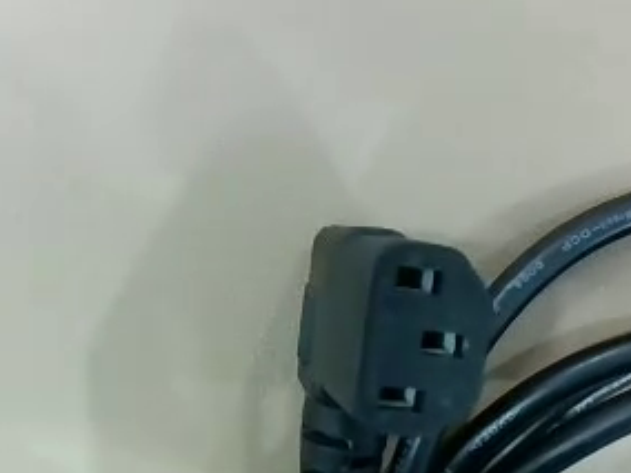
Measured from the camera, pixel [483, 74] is 0.121 metres away.
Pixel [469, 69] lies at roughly 0.121 metres from the camera.
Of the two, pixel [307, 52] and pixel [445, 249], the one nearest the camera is pixel [445, 249].
